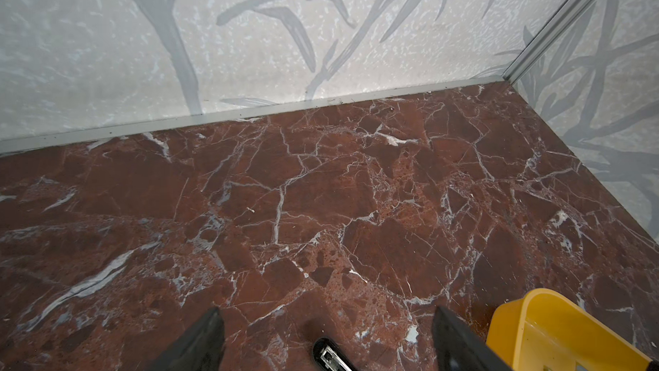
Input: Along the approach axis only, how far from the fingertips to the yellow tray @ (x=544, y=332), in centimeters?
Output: Around 14.7 centimeters
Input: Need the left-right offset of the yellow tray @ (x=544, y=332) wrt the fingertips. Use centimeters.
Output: Right by 30.0 centimeters
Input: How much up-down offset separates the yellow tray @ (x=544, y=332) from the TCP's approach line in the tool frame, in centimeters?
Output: Down by 23.5 centimeters
